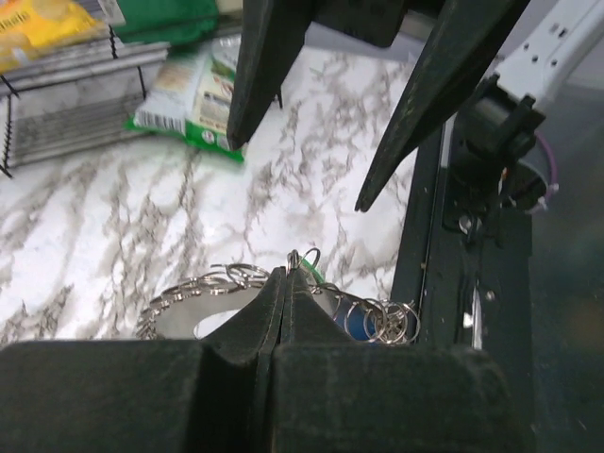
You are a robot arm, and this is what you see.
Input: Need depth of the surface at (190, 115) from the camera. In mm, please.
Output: From the viewpoint of this photo, the surface at (190, 115) is 514 millimeters away.
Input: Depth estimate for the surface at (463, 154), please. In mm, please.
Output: Seen from the camera, the surface at (463, 154) lies at a depth of 505 millimeters.
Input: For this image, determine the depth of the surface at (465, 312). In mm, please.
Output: The estimated depth of the surface at (465, 312) from the camera is 428 millimeters.
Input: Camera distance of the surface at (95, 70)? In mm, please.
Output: The distance from the camera to the surface at (95, 70) is 667 millimeters.
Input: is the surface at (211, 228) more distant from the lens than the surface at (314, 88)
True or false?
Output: false
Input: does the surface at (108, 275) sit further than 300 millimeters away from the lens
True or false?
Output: true
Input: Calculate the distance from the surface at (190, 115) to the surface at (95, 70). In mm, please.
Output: The Euclidean distance from the surface at (190, 115) to the surface at (95, 70) measures 300 millimeters.
